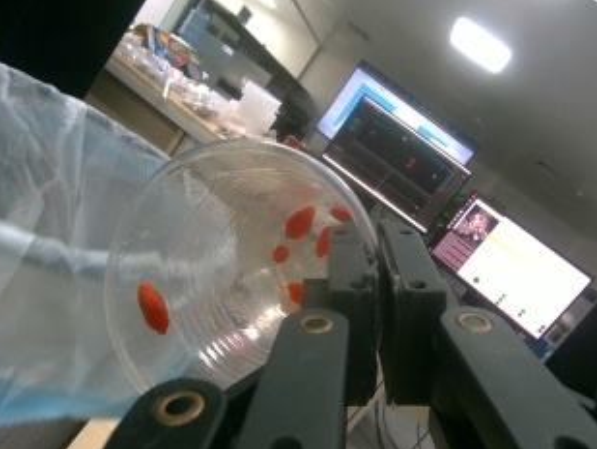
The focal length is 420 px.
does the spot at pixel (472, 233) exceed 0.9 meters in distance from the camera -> yes
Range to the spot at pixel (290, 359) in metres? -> 0.062 meters
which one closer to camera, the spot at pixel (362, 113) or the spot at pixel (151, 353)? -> the spot at pixel (151, 353)
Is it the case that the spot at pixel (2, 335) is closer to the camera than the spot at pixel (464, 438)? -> no
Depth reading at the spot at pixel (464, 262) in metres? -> 1.741 meters
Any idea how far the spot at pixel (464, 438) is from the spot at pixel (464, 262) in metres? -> 1.816 meters
